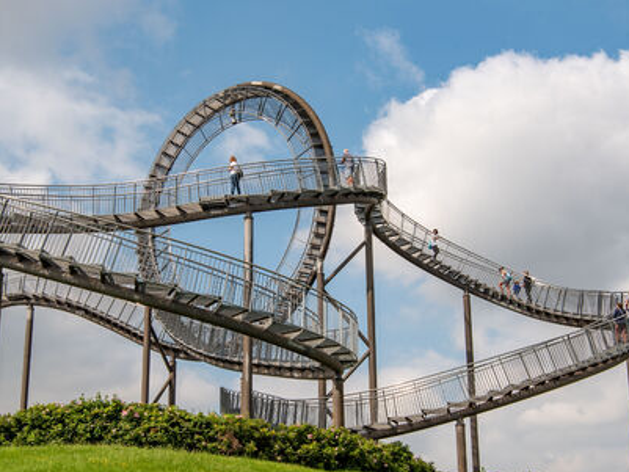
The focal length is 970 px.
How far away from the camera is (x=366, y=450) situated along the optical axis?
67.2 feet

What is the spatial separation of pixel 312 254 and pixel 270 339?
1010 cm

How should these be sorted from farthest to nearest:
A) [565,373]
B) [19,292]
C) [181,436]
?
[19,292], [565,373], [181,436]

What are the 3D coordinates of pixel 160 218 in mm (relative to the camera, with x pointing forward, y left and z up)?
(29329, 4694, 528)

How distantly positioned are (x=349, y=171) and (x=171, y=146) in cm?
863

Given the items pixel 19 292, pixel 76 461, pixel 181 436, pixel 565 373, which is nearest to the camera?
pixel 76 461

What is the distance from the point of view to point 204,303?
2205cm

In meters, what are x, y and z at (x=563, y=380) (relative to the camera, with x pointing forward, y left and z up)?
(29.07, -7.35, -4.26)

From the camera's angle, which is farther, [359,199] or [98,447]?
[359,199]

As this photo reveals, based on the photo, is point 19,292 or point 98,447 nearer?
point 98,447

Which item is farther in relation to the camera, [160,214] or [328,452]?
[160,214]

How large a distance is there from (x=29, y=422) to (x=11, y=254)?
15.7 feet

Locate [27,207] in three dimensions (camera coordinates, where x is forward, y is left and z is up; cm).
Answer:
(2299, 693, 68)

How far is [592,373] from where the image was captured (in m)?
29.8

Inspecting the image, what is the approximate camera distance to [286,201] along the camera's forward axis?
27.7 meters

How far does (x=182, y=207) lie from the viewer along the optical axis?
28.5 m

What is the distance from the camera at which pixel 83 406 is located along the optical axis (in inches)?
765

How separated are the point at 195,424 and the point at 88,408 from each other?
2247mm

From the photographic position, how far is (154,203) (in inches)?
1218

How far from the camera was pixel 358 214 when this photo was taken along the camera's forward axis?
101 ft

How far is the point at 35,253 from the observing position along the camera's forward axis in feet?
71.4

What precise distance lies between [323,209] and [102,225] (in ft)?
38.3

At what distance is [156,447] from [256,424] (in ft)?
7.25
